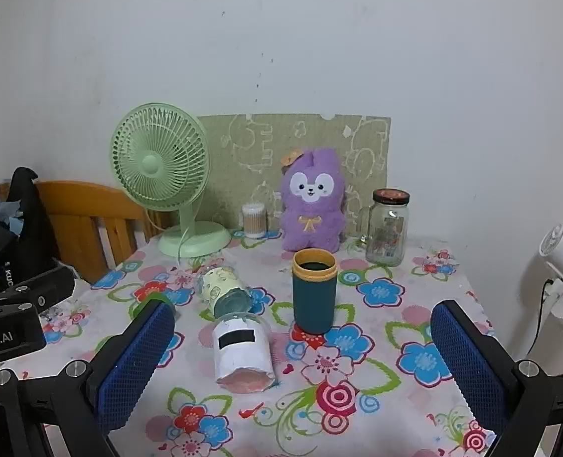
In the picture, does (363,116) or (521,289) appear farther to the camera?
(521,289)

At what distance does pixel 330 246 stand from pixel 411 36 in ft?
1.661

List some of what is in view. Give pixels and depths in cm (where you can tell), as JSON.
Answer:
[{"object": "lidded glass jar", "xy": [387, 226]}, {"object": "cup", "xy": [314, 291], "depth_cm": 38.3}, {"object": "green fan", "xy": [166, 179], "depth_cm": 54.3}, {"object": "white-labelled jar", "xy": [241, 351], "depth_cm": 30.8}, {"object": "bench", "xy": [355, 448], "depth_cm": 24.2}, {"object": "yellow-labelled jar", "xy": [225, 286], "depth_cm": 42.5}]

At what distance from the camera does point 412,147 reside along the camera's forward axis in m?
0.629

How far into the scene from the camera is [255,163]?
28.29 inches

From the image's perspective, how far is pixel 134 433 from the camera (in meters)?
0.251

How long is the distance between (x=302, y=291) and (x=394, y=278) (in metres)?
0.236

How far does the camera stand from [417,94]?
1.913 ft

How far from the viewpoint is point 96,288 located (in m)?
0.519

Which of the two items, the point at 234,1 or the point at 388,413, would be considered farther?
the point at 234,1

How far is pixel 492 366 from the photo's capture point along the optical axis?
65 mm

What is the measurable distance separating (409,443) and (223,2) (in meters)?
0.878

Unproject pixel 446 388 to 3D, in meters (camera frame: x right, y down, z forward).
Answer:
(0.194, 0.196, 0.294)

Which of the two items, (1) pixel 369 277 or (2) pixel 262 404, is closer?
(2) pixel 262 404

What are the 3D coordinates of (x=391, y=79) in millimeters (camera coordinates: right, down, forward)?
(238, -327, 584)

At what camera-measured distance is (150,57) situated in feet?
2.173

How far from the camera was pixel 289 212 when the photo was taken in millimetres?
649

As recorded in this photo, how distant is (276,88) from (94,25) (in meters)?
0.633
